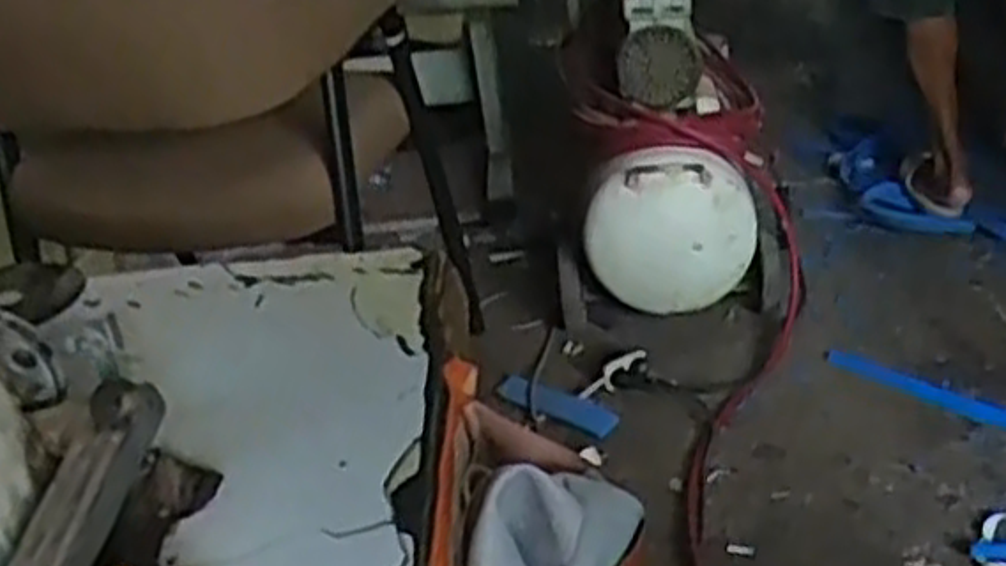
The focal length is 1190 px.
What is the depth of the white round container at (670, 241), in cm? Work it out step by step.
Opposite edges: (581, 230), (759, 230)
True size: about 27.4 cm
Size in pixels = 759 - 581 = 178 px
Depth = focal length * true size / size in pixels = 1190 * 27.4 / 178 = 183.2 cm
